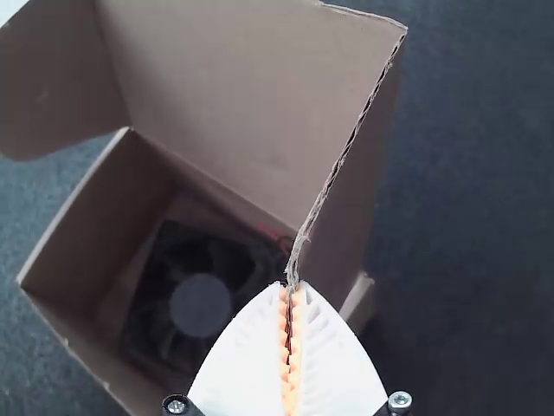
The scene depth at the cardboard box located at (70, 235) is two hundred seventy-five millimetres.
The scene depth at the cooling fan located at (200, 303) is two hundred ninety-nine millimetres.
The scene depth at the spot at (13, 368) is three hundred twenty-two millimetres.
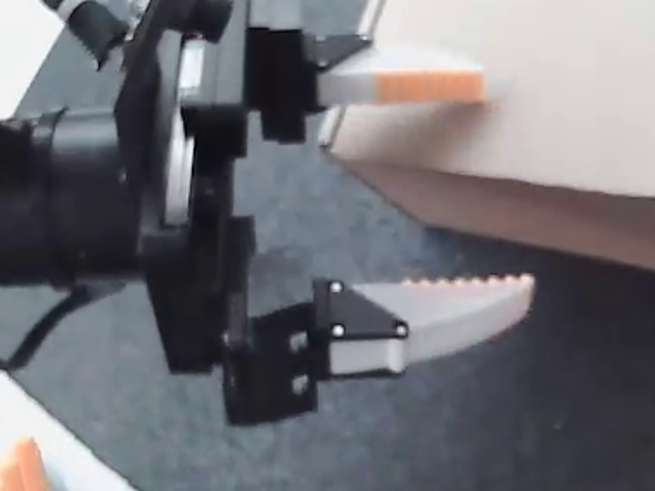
The scene depth at the box located at (581, 61) is three hundred sixteen millimetres.
The scene depth at the spot at (327, 320) is two hundred seventy-six millimetres.
The scene depth at the spot at (301, 422) is four hundred thirty-five millimetres.
